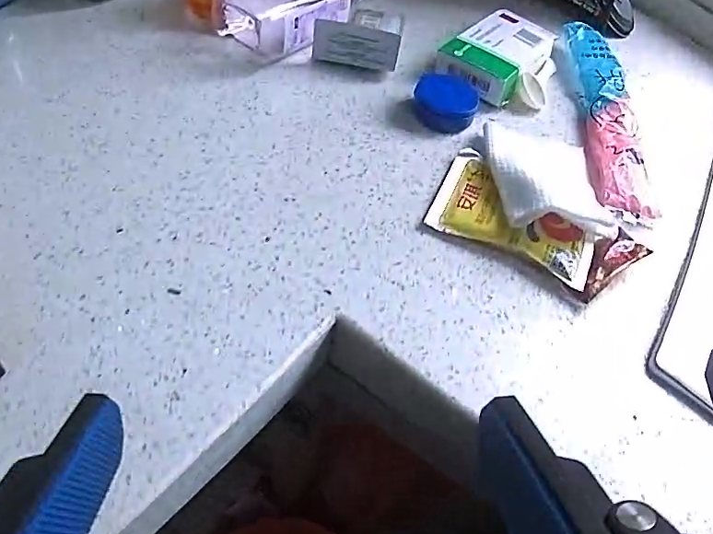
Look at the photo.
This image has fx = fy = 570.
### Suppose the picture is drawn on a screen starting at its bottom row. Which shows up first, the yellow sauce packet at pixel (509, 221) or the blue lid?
the yellow sauce packet

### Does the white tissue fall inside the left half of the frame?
no

